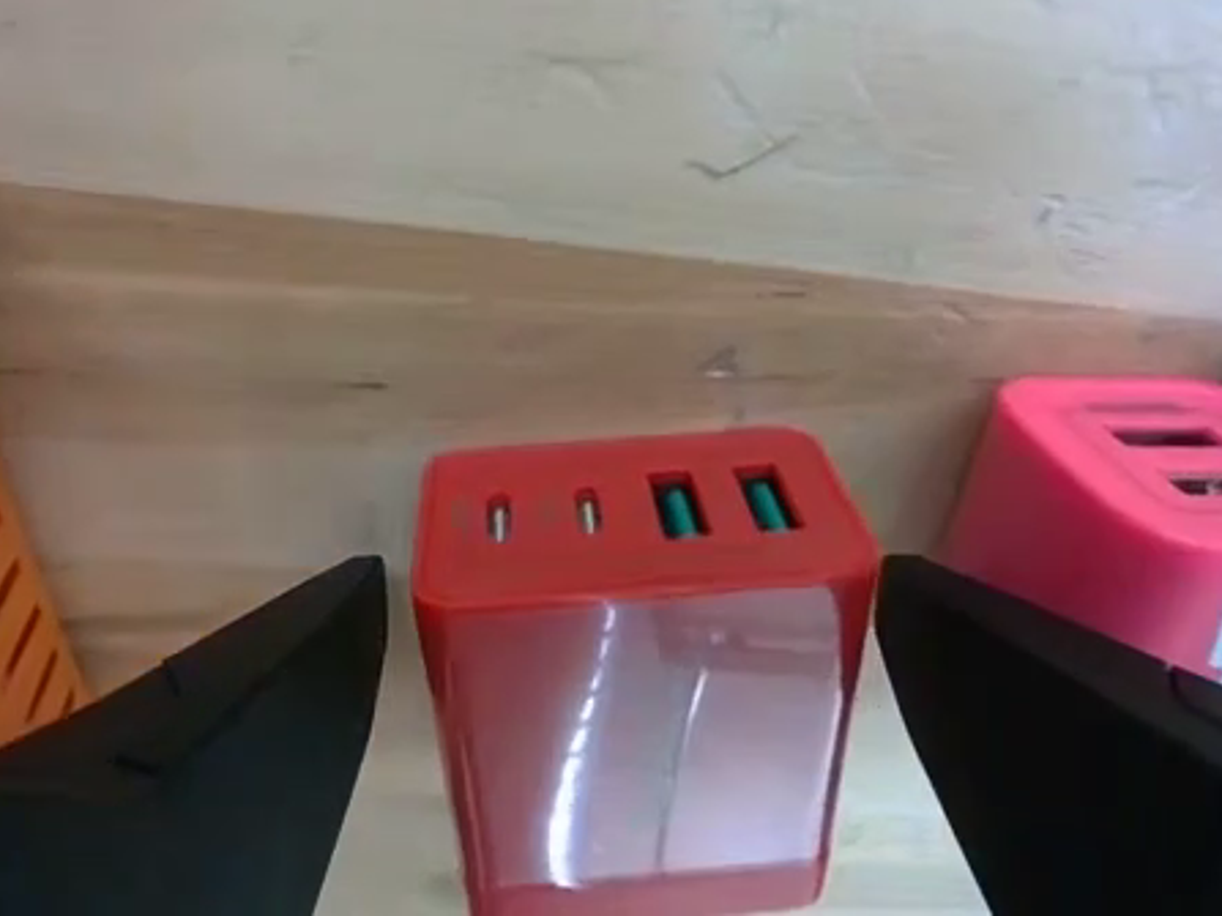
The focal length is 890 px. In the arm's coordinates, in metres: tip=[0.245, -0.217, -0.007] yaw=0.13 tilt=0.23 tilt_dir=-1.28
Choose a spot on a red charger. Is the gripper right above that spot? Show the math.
Red charger: at (646, 671)
Going straight down, the gripper lands at: (639, 586)
Offset right in the picture ≈ -0.002 m
Offset up in the picture ≈ 0.012 m (measured parallel to the ground, though from here the point appears below the landing spot)
Picture right, in the arm's axes = (cos(yaw), sin(yaw)) = (cos(0.13), sin(0.13)) = (0.992, 0.130)
Picture up, in the arm's axes = (-sin(yaw), cos(yaw)) = (-0.130, 0.992)
Move = offset right × picture right + offset up × picture up = -0.002 × (0.992, 0.130) + 0.012 × (-0.130, 0.992) = (-0.004, 0.012) m
Goal = tip + move = (0.245, -0.217) + (-0.004, 0.012) = (0.241, -0.205) m
Distance to move = √((-0.004)² + 0.012²) = 0.013 m
Lined up (within 0.02 m)? 0.013 < 0.02, so yes
